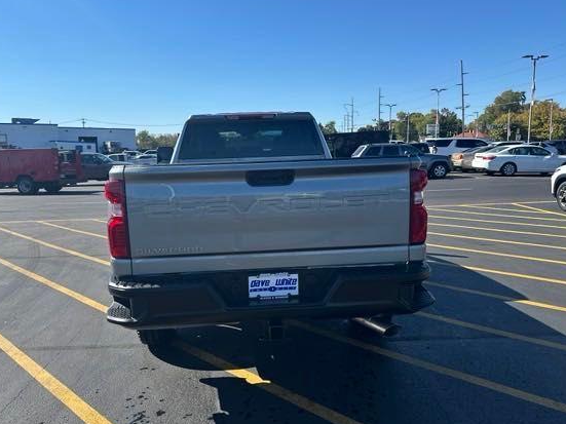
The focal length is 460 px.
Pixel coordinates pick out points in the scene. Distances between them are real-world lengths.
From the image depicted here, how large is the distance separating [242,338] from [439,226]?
721 centimetres

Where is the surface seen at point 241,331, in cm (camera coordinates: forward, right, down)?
(466, -42, 121)

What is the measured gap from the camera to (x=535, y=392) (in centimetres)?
347

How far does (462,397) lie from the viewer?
3.41 meters

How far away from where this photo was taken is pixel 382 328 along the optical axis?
3.55 metres

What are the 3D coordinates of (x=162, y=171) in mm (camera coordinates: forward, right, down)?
(2823, -749, -250)

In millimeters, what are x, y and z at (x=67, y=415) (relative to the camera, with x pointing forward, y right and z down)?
(3162, -1507, 1420)

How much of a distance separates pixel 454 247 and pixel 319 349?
478 cm

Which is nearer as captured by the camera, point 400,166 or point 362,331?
point 400,166

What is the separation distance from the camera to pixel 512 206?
532 inches

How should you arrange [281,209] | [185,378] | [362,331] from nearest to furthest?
[281,209] → [185,378] → [362,331]

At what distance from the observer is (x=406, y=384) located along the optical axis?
11.8 ft

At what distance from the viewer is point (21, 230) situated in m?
10.7

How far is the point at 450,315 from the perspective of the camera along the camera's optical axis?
4.99 m

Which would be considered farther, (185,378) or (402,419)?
(185,378)

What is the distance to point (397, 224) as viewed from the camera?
308cm

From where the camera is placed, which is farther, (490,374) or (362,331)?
(362,331)

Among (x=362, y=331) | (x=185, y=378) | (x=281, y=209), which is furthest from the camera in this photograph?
(x=362, y=331)

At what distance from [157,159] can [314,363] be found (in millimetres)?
3032

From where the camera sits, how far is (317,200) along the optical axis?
118 inches

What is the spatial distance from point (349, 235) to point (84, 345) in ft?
9.41

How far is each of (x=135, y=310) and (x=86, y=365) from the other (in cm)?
140

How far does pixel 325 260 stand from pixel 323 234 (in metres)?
0.17
